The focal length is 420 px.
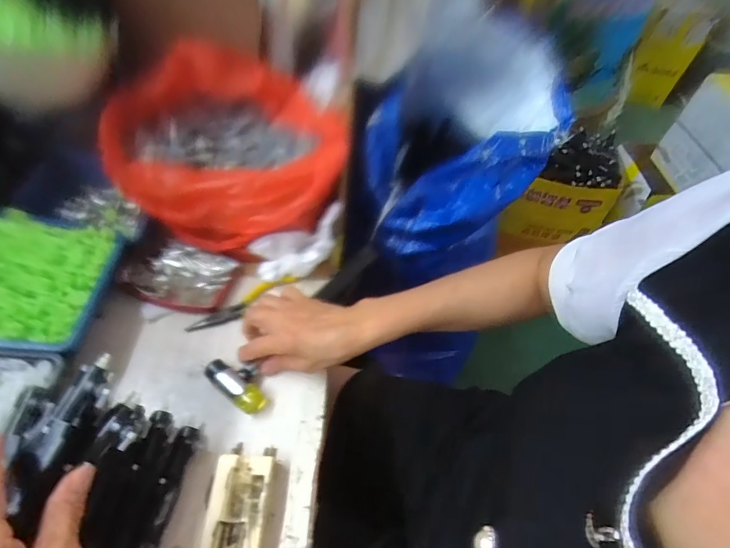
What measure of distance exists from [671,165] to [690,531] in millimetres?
1120

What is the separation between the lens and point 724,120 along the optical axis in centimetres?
91.4

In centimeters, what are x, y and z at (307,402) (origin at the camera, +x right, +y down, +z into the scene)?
(-5.6, 12.6, 41.0)

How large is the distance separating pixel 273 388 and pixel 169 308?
153 mm

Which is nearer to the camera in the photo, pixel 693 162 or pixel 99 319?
pixel 99 319

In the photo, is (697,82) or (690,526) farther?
(697,82)

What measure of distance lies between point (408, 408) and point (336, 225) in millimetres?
268

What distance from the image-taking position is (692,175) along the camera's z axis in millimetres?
995

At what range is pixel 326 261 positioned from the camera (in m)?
0.49

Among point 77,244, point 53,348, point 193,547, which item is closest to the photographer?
point 193,547

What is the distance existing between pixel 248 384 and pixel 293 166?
9.46 inches

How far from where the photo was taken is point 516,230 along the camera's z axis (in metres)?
1.17

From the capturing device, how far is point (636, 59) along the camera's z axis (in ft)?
5.69

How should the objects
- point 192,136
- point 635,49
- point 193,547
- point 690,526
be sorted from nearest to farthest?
point 690,526 < point 193,547 < point 192,136 < point 635,49

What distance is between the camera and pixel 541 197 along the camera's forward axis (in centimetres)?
108.5

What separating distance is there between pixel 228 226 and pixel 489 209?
319mm

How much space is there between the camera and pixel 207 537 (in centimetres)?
32.7

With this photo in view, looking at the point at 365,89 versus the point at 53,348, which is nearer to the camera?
the point at 53,348

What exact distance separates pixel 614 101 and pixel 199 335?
6.909 ft

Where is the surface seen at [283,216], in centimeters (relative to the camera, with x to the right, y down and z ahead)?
(-9.0, -6.4, 46.3)

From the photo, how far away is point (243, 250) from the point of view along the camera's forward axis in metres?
0.49

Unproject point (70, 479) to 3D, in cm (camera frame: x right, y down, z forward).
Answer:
(-18.3, 12.7, 26.0)

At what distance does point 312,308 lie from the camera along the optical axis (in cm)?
41.2
